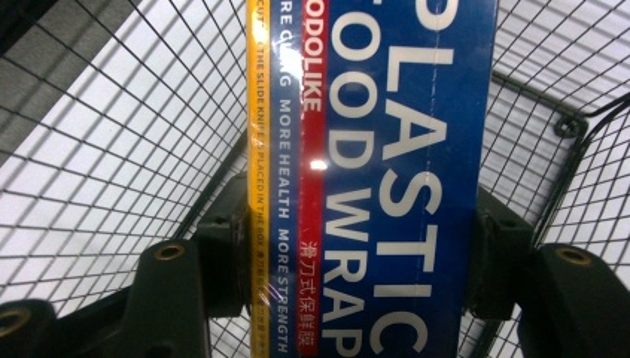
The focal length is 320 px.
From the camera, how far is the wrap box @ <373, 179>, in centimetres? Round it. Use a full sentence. The distance from the camera to the wrap box @ <373, 179> is 6cm.
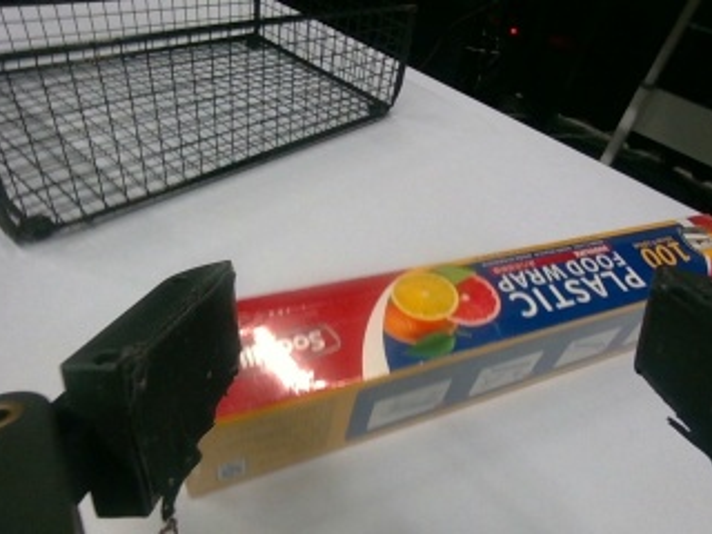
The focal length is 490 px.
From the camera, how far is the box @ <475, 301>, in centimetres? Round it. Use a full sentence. The distance from the camera to the box @ <475, 301> is 21cm.
